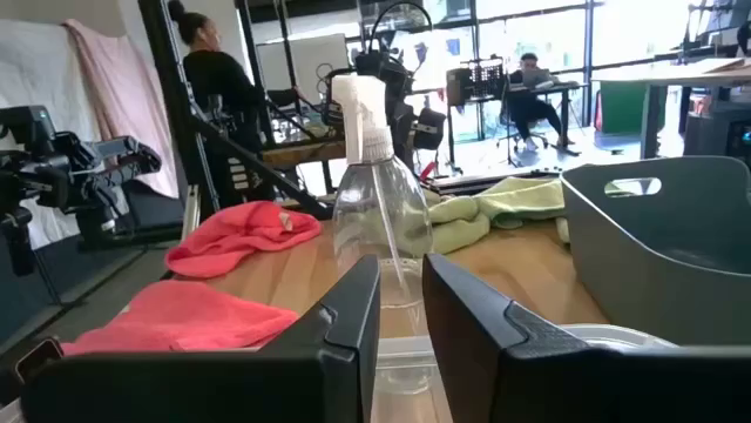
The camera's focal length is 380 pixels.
the pink towel at (x=181, y=317) fingertip range = 42.4 centimeters
